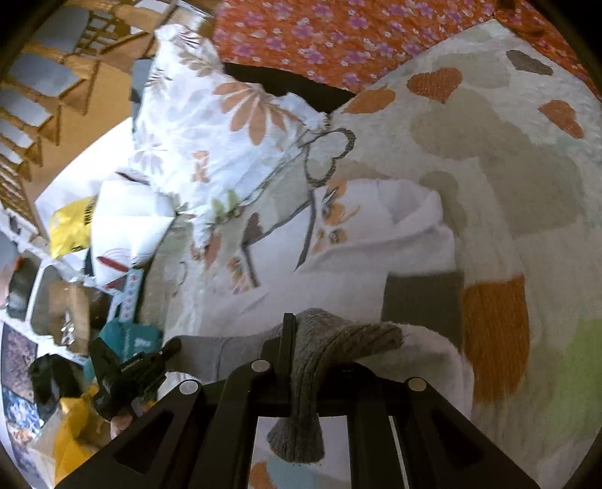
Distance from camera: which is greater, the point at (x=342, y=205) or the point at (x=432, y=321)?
the point at (x=342, y=205)
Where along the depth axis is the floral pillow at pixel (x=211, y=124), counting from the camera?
34.7 cm
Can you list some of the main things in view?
Gripper, grey knit fabric, pillow, patterned bedding, shelves with clutter
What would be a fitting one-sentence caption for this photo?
A black gripper holds a grey knitted item above a bed with patterned bedding.
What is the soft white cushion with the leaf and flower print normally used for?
Resting your head on
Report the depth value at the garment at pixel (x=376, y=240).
19.6 cm
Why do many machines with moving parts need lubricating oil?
Oil reduces friction between the moving parts, which limits wear and heat.
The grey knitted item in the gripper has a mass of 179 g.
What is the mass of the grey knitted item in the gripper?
179 g
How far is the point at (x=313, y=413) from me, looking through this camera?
6.7 cm
